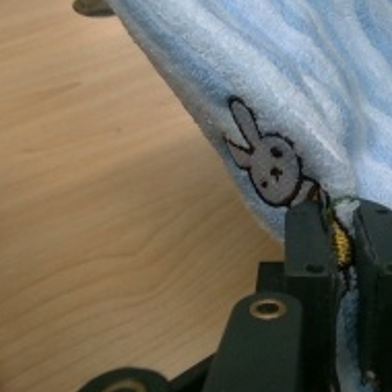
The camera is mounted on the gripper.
The distance between the lens and the embroidered rabbit at (x=267, y=161) is 11.8 cm.
In this photo, of the surface at (x=40, y=3) and the surface at (x=213, y=176), the more distant one is the surface at (x=40, y=3).
The range from the camera to the surface at (x=259, y=110) is 10.8 cm.
From the lens, the surface at (x=102, y=277) is about 24.5 cm away.
Measured in 3D, the distance from the embroidered rabbit at (x=267, y=161) to the surface at (x=102, y=277) is 15.2 cm.
A straight line from the surface at (x=314, y=345) to the surface at (x=213, y=176) would be 21.3 cm long.
The camera depth at the surface at (x=273, y=359) is 5.9 cm.
